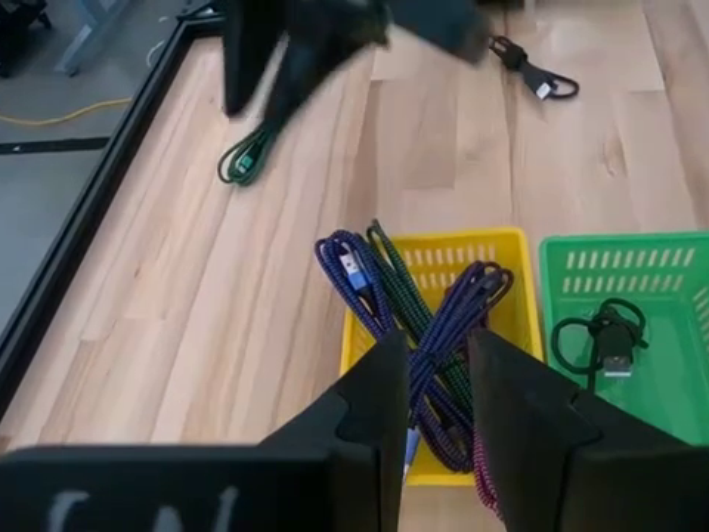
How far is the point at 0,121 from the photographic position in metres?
2.357

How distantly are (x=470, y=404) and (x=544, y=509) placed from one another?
0.216 meters

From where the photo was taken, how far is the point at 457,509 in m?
0.273

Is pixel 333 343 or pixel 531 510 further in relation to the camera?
pixel 333 343

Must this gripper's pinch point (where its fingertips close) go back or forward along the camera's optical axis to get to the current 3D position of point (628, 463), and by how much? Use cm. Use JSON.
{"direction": "back", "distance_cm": 6.3}

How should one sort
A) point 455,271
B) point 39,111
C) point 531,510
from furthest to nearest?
point 39,111
point 455,271
point 531,510

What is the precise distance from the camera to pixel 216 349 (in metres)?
0.373

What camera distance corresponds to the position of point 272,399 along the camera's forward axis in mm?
340

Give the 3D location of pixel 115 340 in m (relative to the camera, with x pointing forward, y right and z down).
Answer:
(0.401, -0.191, 0.060)

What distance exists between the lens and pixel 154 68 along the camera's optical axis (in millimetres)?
581

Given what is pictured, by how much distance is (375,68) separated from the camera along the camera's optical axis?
0.511 meters

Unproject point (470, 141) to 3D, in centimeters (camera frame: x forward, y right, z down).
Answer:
(42.4, 10.5, -11.3)

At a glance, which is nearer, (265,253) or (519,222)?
(519,222)

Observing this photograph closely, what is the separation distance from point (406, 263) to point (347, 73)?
28.5 cm

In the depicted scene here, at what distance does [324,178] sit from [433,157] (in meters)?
0.101

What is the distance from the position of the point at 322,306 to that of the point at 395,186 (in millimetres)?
125

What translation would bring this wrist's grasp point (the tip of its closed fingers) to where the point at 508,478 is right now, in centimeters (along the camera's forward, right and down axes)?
(-2.9, 0.6, 1.6)

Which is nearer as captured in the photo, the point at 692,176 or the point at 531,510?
the point at 531,510

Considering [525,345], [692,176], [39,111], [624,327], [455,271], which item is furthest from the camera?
[39,111]

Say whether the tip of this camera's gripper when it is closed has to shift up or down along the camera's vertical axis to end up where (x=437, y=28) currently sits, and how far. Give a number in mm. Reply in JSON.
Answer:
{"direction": "up", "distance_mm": 108}

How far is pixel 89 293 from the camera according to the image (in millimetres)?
437

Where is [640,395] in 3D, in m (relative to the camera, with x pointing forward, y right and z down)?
(0.276, 0.175, 0.079)

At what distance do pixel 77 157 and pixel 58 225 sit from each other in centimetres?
36.4

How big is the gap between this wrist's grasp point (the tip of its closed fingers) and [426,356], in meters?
0.159

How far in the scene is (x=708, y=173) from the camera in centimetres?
34.7

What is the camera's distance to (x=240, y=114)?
0.254 m

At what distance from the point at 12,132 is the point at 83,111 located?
0.338 m
